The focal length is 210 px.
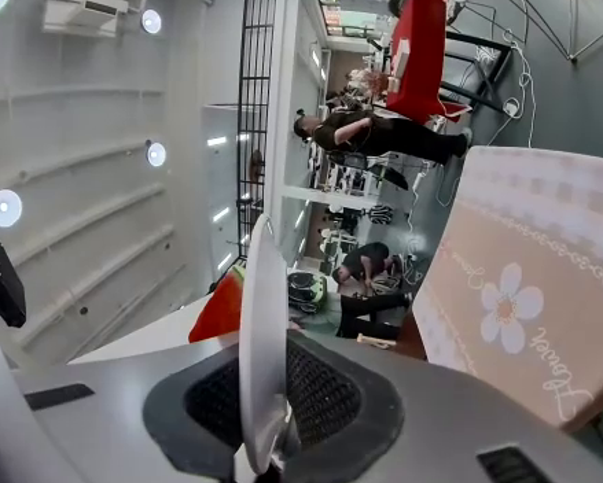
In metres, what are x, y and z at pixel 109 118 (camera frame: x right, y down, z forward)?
(-4.479, -2.851, 3.184)

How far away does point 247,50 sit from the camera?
3.638 meters

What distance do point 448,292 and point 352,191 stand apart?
4.822 m

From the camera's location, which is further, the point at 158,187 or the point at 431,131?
the point at 158,187

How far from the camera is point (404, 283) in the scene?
2417mm

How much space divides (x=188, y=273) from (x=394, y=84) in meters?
8.719

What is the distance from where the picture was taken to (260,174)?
18.308ft

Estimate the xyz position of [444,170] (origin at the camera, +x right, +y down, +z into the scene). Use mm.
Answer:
(1439, -677, 1811)

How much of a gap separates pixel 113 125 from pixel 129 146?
0.687m

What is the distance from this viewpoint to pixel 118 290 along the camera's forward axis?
4.643 m

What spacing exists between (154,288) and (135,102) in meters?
5.720

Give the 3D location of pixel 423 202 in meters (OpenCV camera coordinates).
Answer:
(1.455, -0.443, 2.277)

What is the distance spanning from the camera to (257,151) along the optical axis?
5159 millimetres

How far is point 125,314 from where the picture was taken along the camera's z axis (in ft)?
15.809

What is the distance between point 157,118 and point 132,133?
0.928m

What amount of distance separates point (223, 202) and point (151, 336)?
21.380ft

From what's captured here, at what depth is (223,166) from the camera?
7.345 metres

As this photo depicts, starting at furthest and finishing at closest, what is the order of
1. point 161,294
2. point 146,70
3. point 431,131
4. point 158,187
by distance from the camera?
point 161,294
point 158,187
point 146,70
point 431,131

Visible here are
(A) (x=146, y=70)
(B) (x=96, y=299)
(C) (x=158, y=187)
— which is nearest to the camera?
(A) (x=146, y=70)

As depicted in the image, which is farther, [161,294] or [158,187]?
[161,294]

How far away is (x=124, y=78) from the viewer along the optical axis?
300.4cm

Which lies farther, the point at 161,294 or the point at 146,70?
the point at 161,294

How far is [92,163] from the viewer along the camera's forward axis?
326.5 cm
